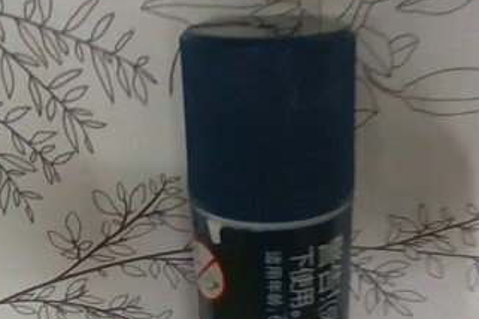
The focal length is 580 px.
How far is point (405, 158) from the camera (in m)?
0.103
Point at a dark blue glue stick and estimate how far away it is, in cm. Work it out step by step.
Location: (266, 239)
Edges: (194, 265), (349, 265)
Span in the image = 349 - 194 = 155 px
Real span: about 2.3 cm
Depth = focal length * real span / span in the image = 580 * 2.3 / 155 = 8.6 cm
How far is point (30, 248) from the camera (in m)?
0.107
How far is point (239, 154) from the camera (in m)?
0.077
